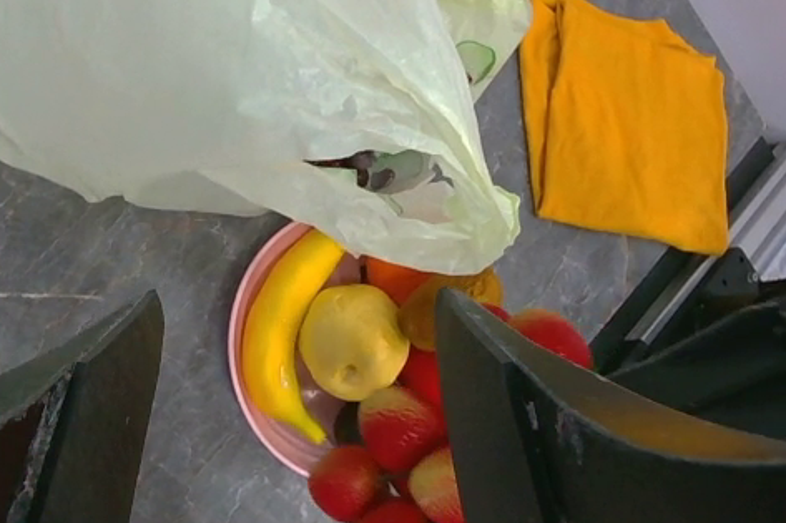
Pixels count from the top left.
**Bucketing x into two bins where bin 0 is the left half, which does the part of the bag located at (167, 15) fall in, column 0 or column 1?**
column 0

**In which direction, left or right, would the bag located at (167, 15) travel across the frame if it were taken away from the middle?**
left

